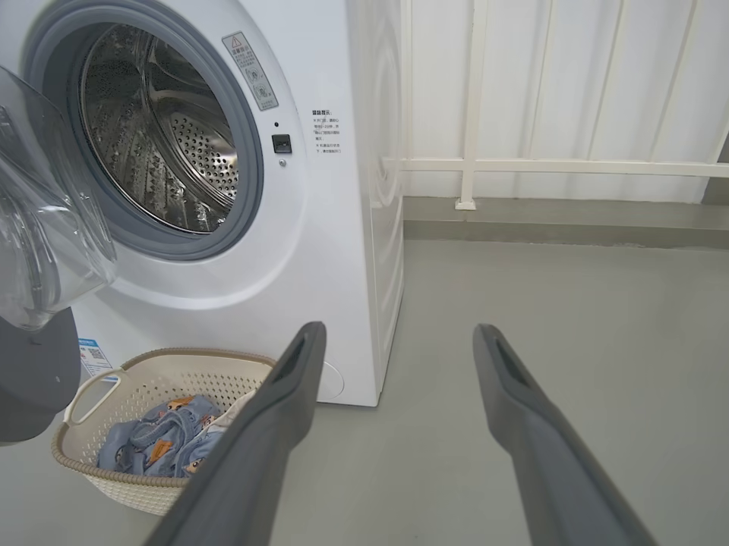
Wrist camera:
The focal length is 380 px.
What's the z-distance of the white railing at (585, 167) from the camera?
1162 mm.
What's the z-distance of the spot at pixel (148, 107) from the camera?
724 mm.
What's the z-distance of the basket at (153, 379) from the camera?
642 mm.
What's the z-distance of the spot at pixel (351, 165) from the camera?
429 mm.
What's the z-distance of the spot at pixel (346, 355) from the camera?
587 mm.
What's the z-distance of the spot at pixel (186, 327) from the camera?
624 mm.
